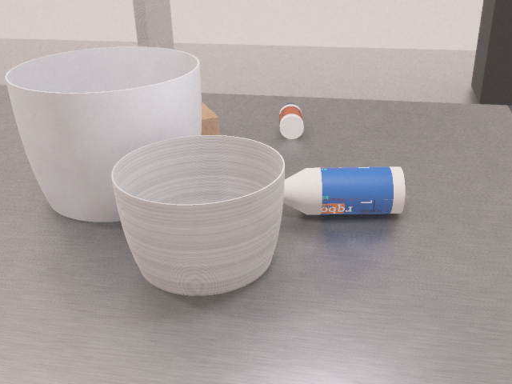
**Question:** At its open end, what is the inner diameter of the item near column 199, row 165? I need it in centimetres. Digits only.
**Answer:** 18.7

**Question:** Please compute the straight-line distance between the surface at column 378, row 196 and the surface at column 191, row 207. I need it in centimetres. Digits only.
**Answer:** 28.6

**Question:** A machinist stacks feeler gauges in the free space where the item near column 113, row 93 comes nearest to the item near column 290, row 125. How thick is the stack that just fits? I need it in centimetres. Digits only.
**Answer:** 19.0

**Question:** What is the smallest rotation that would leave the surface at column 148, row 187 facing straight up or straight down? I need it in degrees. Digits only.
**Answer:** 84

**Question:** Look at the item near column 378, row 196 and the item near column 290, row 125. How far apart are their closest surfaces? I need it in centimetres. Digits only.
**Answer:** 24.6

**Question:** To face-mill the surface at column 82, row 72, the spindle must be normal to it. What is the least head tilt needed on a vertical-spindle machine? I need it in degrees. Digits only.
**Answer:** 89

